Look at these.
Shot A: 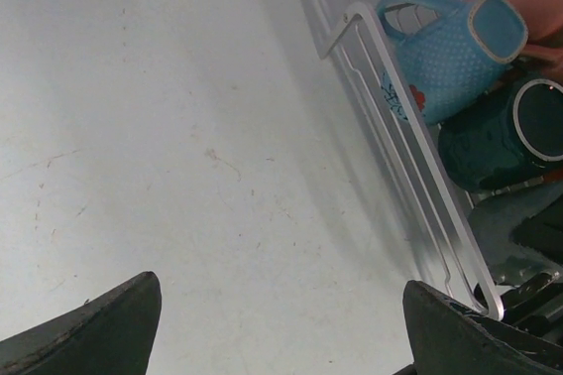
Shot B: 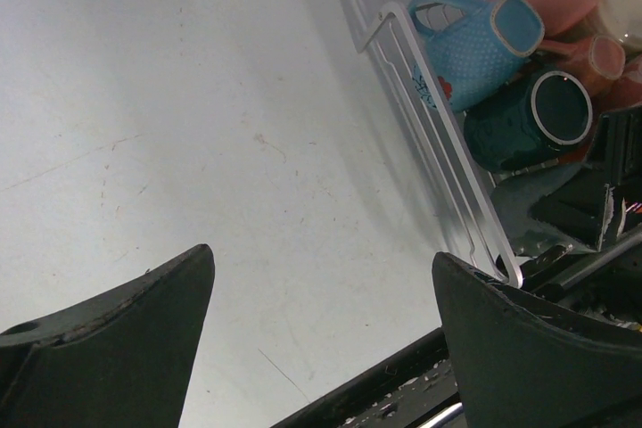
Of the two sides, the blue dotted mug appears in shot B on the right.
